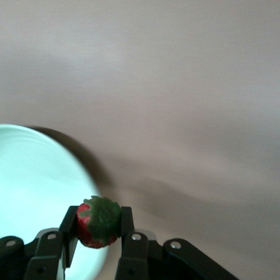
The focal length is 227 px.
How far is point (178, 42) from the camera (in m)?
0.188
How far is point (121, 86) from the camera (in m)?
0.209
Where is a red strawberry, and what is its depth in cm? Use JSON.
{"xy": [98, 223], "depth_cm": 13.4}
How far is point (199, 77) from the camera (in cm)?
18.9
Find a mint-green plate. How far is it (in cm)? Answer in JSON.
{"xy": [13, 186], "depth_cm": 26.2}
